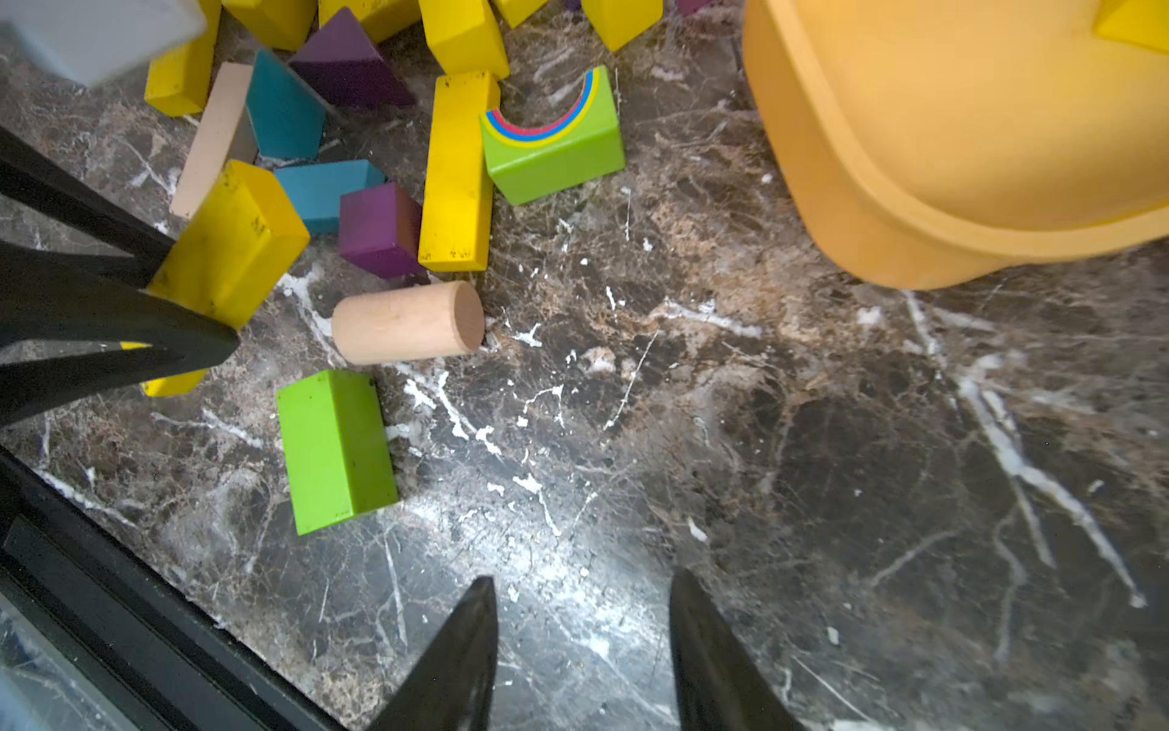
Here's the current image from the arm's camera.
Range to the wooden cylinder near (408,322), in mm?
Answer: Looks like 173 mm.
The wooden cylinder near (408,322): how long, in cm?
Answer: Roughly 6.6 cm.
